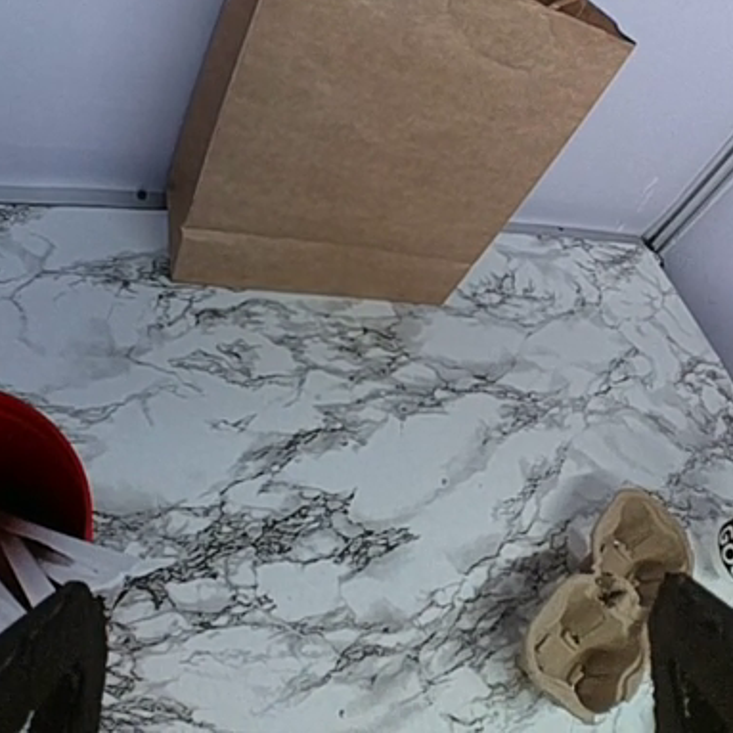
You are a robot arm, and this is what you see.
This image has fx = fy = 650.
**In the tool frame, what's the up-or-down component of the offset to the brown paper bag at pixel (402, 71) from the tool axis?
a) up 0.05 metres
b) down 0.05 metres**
a

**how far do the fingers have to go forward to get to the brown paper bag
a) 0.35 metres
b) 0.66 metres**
a

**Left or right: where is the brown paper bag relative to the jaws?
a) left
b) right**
b

